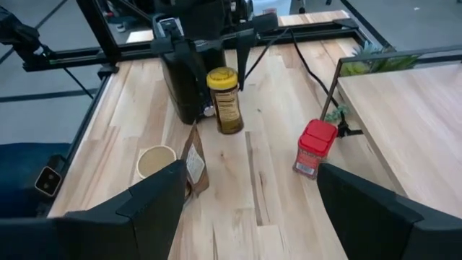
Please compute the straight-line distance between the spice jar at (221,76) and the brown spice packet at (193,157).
approx. 12.9 centimeters
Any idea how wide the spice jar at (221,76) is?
approx. 4.0 centimeters
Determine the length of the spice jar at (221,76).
approx. 11.0 centimeters
